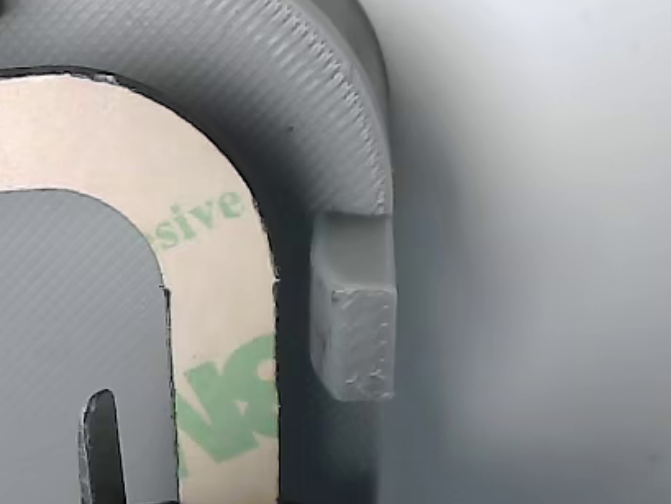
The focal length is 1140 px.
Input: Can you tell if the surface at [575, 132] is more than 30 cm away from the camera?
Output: Nope.
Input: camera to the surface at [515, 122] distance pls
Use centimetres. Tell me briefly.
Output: Somewhere near 17.3 cm.
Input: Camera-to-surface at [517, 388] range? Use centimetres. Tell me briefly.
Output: Depth: 19.0 cm.
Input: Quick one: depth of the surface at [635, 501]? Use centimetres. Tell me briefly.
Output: Roughly 19.8 cm from the viewpoint.
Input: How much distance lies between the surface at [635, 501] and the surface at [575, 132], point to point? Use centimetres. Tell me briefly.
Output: That's roughly 7.1 cm.
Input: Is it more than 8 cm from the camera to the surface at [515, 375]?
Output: Yep.
